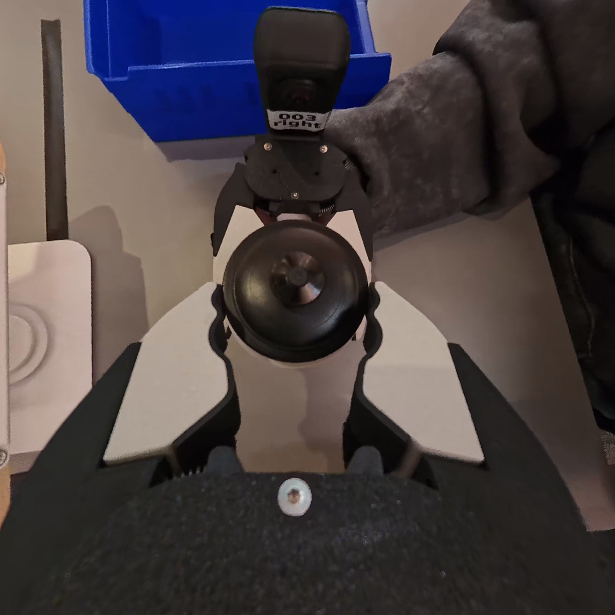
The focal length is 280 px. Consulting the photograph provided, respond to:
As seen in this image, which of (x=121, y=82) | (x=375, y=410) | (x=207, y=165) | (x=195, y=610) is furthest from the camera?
(x=207, y=165)

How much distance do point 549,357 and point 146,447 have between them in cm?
42.9

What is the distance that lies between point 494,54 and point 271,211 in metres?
0.28

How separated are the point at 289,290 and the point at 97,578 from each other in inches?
3.41

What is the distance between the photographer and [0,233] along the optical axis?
183mm

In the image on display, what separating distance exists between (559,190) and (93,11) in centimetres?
55.2

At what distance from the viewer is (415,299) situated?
33.8 centimetres

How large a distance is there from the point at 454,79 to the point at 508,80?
49 millimetres

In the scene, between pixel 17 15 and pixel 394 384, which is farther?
pixel 17 15

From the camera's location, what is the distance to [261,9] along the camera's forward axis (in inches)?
14.63

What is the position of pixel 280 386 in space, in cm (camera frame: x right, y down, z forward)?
(-3.1, 8.8, 31.1)

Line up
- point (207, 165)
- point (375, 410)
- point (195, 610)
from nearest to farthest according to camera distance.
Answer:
point (195, 610)
point (375, 410)
point (207, 165)

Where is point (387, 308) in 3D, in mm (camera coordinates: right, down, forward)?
(30, 0, 105)

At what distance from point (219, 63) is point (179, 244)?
0.18 m

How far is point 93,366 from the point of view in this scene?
0.30m

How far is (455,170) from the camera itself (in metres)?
0.31

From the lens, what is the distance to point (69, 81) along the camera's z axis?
1.120ft

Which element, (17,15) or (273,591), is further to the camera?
(17,15)

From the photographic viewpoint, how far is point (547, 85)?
28.6 cm

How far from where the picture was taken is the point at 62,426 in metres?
0.06

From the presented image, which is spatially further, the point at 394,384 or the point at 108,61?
the point at 108,61

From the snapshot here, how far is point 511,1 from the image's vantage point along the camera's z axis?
0.962 feet

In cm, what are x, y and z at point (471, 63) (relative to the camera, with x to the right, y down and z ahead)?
(16.7, -24.9, 28.6)
